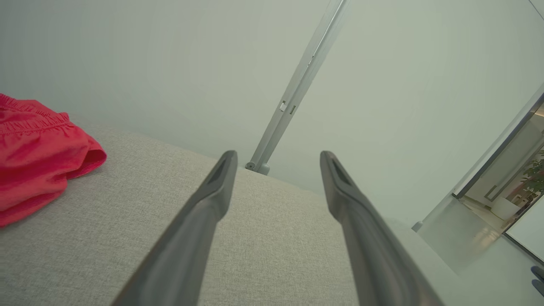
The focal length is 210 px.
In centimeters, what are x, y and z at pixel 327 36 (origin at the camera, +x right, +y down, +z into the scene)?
(17.4, -34.3, 64.7)

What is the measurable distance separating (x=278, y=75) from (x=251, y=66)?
0.092 meters

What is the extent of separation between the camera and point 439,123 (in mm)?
859

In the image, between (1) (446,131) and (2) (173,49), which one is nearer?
(2) (173,49)

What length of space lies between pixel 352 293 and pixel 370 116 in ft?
2.154

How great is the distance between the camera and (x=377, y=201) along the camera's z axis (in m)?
1.004

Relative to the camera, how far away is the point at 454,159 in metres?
0.959

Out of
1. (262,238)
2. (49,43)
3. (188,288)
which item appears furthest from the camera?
(49,43)

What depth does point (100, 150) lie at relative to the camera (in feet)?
0.888

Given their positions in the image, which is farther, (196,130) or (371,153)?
(371,153)

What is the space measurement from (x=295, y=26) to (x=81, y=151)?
60.4 cm

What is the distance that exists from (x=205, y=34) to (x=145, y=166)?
0.442 m

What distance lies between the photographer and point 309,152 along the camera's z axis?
0.835 meters

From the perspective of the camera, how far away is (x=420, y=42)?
0.698 metres

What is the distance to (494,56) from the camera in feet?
2.490

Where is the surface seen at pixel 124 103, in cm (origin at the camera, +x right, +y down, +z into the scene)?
(-46.3, -13.4, 64.4)

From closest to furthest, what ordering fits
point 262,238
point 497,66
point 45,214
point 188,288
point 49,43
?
point 188,288 → point 45,214 → point 262,238 → point 49,43 → point 497,66

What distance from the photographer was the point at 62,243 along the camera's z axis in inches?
7.45

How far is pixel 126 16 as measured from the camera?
21.56 inches

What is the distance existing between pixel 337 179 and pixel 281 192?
0.382 meters

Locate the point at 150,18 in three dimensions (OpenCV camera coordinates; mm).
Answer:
(-333, -351, 557)

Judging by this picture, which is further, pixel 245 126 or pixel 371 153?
pixel 371 153

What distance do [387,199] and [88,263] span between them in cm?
112.4
